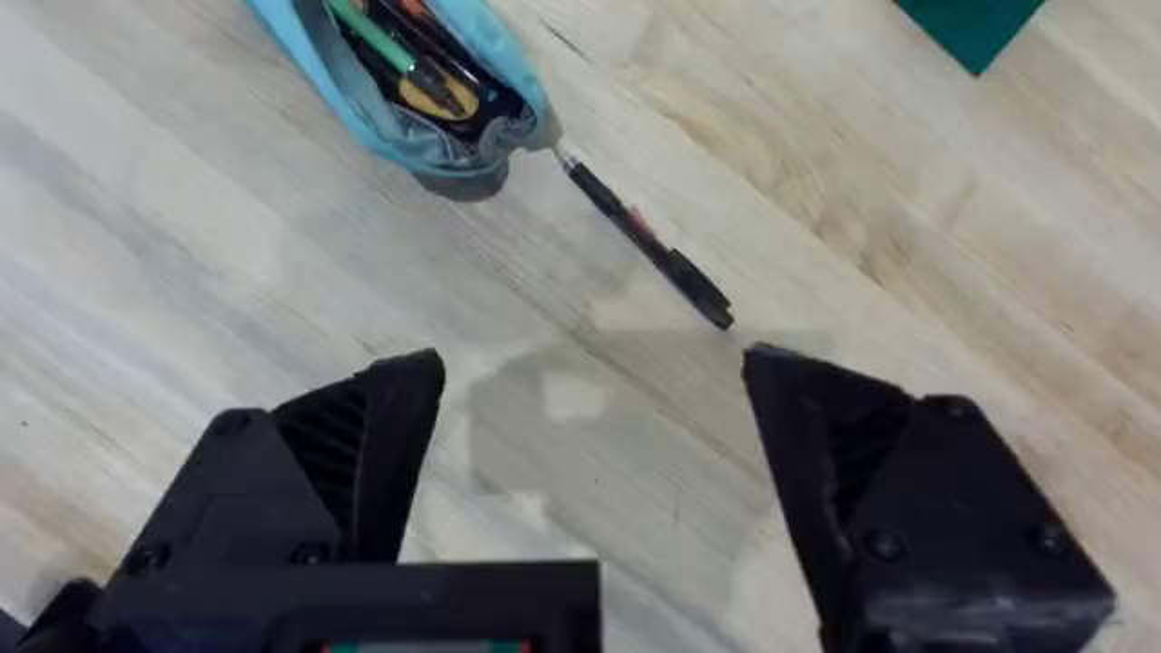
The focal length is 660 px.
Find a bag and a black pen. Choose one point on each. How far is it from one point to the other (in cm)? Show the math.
Bag: pixel (458, 165), depth ≈ 32.5 cm
Black pen: pixel (686, 278), depth ≈ 38.2 cm
Gap in the image plane ≈ 13.1 cm
Depth gap = 38.2 - 32.5 = 5.7 cm
Distance = sqrt(gap in the image plane^2 + depth gap^2) = sqrt(13.1^2 + 5.7^2) = 14.3 cm
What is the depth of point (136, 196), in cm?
37.4
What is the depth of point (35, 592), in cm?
37.1
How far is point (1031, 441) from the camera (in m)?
0.40
